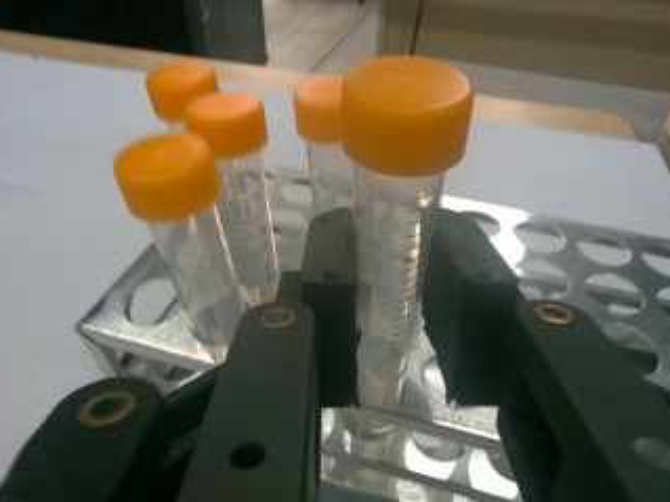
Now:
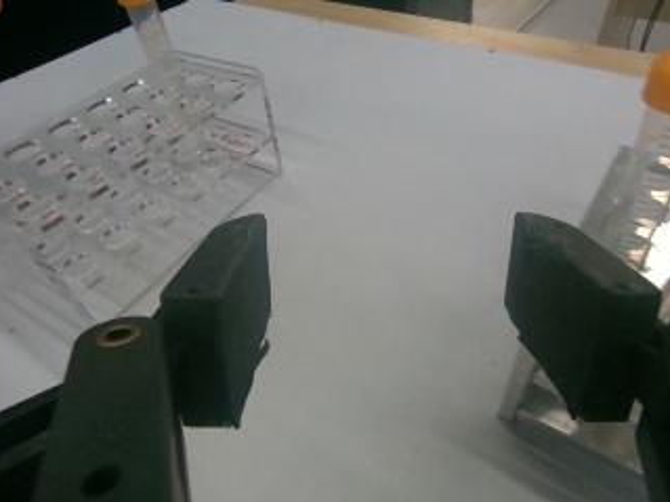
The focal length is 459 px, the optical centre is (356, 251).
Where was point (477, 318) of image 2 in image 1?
hidden
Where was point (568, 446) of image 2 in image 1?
hidden
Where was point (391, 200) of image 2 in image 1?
[77, 237]
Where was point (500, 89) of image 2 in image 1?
hidden
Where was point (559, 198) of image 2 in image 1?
hidden
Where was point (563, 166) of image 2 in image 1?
hidden
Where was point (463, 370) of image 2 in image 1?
hidden
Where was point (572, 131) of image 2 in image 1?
[274, 150]
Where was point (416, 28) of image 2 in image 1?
[152, 65]
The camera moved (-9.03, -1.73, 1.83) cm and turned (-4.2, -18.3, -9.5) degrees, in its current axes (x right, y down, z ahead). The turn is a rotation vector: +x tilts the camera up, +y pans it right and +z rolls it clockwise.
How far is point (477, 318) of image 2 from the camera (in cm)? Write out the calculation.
Same point in image 1: hidden, so can't triangulate
Depth by eye ~ 22.2 cm
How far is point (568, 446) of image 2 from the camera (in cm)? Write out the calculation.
Same point in image 1: hidden, so can't triangulate
Depth by eye ~ 17.6 cm
